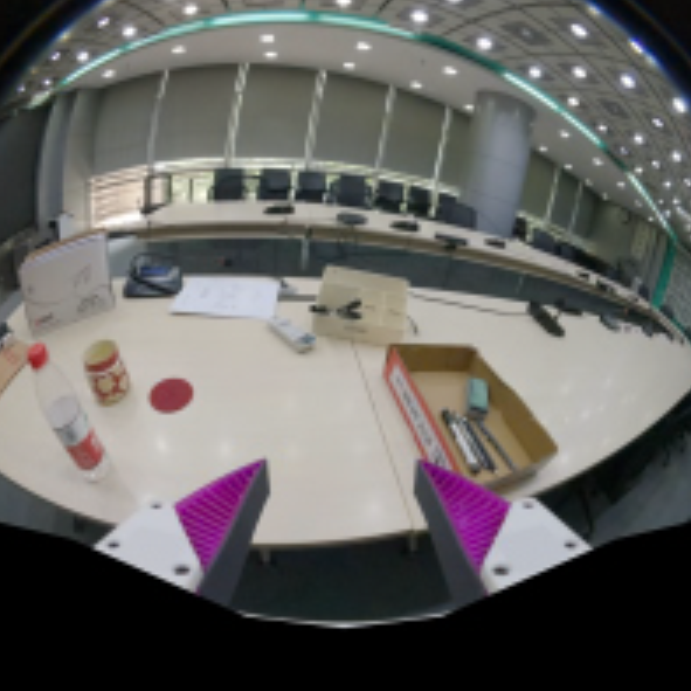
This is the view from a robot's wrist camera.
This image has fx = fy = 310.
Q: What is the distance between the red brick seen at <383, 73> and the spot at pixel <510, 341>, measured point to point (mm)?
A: not in view
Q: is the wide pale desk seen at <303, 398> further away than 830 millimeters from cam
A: no
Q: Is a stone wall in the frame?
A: no
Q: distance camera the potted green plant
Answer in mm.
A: potted green plant not found
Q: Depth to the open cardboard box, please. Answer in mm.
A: 577 millimeters
